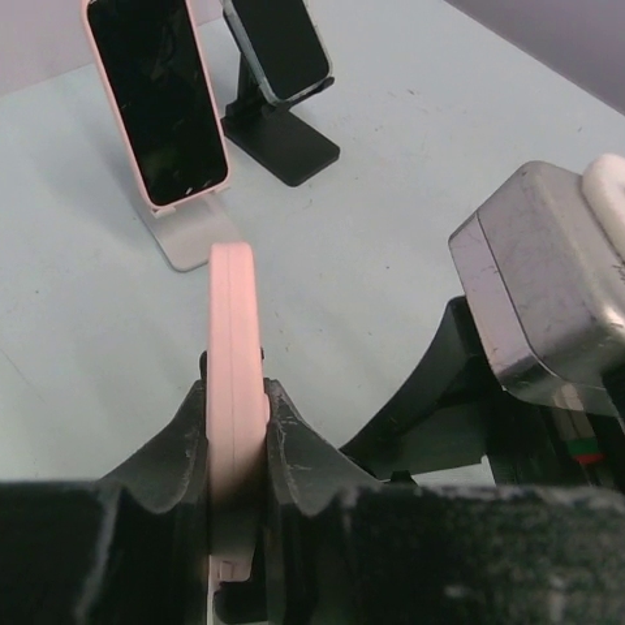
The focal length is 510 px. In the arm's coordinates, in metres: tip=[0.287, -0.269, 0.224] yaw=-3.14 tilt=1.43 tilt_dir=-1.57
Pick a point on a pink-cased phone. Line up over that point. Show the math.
Pink-cased phone: pixel (89, 33)
Spot straight below the gripper: (241, 377)
Gap right in the picture ≈ -0.100 m
Gap up in the picture ≈ 0.265 m
Picture right, in the arm's axes = (cos(yaw), sin(yaw)) = (cos(-3.14), sin(-3.14)) = (-1.000, -0.002)
Picture up, in the arm's axes = (-sin(yaw), cos(yaw)) = (0.002, -1.000)
Move = gap right × picture right + gap up × picture up = -0.100 × (-1.000, -0.002) + 0.265 × (0.002, -1.000) = (0.101, -0.265) m
Goal = tip + move = (0.287, -0.269) + (0.101, -0.265) = (0.388, -0.534) m
Length of the move = √(0.101² + (-0.265)²) = 0.284 m
Lined up already (within 0.02 m)? 0.284 ≥ 0.02, so no
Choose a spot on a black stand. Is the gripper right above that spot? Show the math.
Black stand: pixel (285, 146)
Spot straight below the gripper: (241, 377)
Gap right in the picture ≈ 0.046 m
Gap up in the picture ≈ 0.345 m
Picture right, in the arm's axes = (cos(yaw), sin(yaw)) = (cos(-3.14), sin(-3.14)) = (-1.000, -0.002)
Picture up, in the arm's axes = (-sin(yaw), cos(yaw)) = (0.002, -1.000)
Move = gap right × picture right + gap up × picture up = 0.046 × (-1.000, -0.002) + 0.345 × (0.002, -1.000) = (-0.045, -0.345) m
Goal = tip + move = (0.287, -0.269) + (-0.045, -0.345) = (0.242, -0.614) m
Length of the move = √((-0.045)² + (-0.345)²) = 0.348 m
Lined up (within 0.02 m)? 0.348 ≥ 0.02, so no
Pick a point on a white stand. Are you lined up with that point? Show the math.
White stand: pixel (186, 231)
Spot straight below the gripper: (241, 377)
Gap right in the picture ≈ -0.047 m
Gap up in the picture ≈ 0.235 m
Picture right, in the arm's axes = (cos(yaw), sin(yaw)) = (cos(-3.14), sin(-3.14)) = (-1.000, -0.002)
Picture up, in the arm's axes = (-sin(yaw), cos(yaw)) = (0.002, -1.000)
Move = gap right × picture right + gap up × picture up = -0.047 × (-1.000, -0.002) + 0.235 × (0.002, -1.000) = (0.047, -0.235) m
Goal = tip + move = (0.287, -0.269) + (0.047, -0.235) = (0.334, -0.504) m
Length of the move = √(0.047² + (-0.235)²) = 0.240 m
Lined up (within 0.02 m)? 0.240 ≥ 0.02, so no
